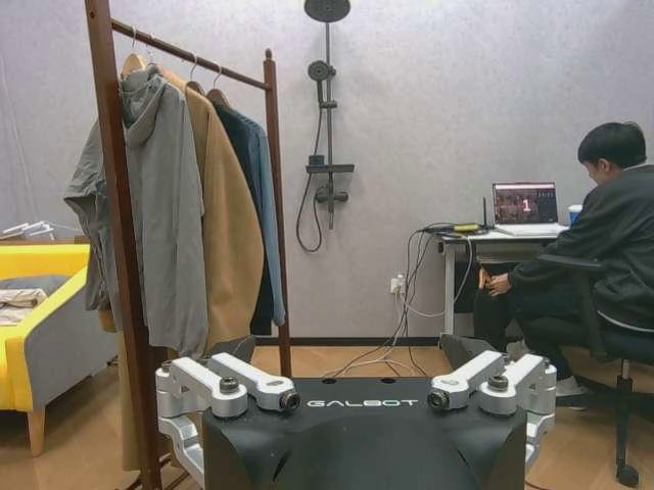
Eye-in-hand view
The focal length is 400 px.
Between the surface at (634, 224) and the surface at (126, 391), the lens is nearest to the surface at (126, 391).
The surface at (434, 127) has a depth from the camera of 2.31 m.
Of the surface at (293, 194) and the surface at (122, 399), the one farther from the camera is the surface at (293, 194).
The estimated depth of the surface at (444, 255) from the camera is 2.40 m.
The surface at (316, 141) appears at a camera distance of 2.36 m.
